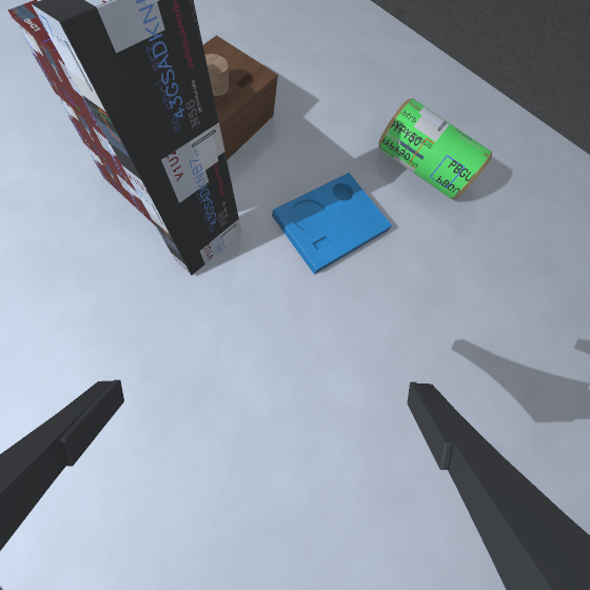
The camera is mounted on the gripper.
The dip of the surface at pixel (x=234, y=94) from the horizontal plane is 1°.
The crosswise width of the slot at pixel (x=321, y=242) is 1.0 cm.
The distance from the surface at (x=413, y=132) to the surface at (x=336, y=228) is 14.7 cm.
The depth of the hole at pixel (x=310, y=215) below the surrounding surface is 0.3 cm.
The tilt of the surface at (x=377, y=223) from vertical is 90°.
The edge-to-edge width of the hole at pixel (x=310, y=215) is 4.3 cm.
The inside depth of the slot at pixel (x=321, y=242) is 0.4 cm.
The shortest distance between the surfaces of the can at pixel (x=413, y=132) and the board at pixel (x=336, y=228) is 5.8 cm.
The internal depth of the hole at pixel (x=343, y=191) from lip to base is 1.0 cm.
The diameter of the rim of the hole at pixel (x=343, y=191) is 2.5 cm.
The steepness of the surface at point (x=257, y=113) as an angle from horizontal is 90°.
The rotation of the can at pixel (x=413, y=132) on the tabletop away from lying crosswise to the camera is 37°.
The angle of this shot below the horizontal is 68°.
